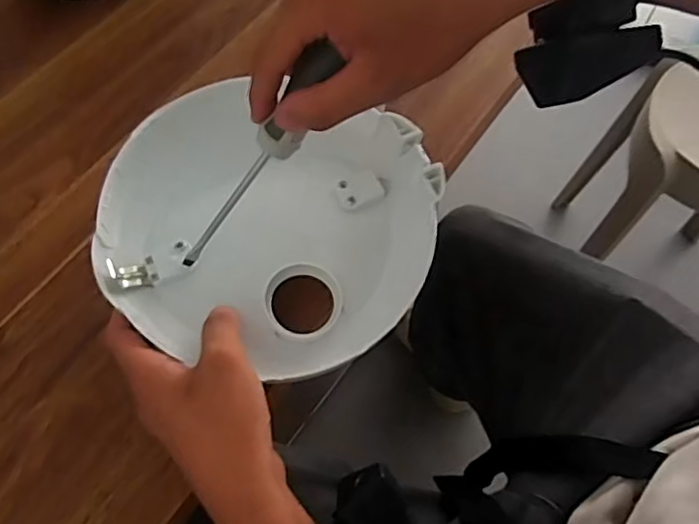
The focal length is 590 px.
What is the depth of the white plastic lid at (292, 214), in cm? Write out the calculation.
Edges: (92, 236), (437, 233)
Actual size ≈ 22.3 cm
Size in pixels = √((437 - 92)² + (236 - 233)²) = 345 px
Distance = focal length × actual size / size in pixels = 590 × 22.3 / 345 = 38.1 cm
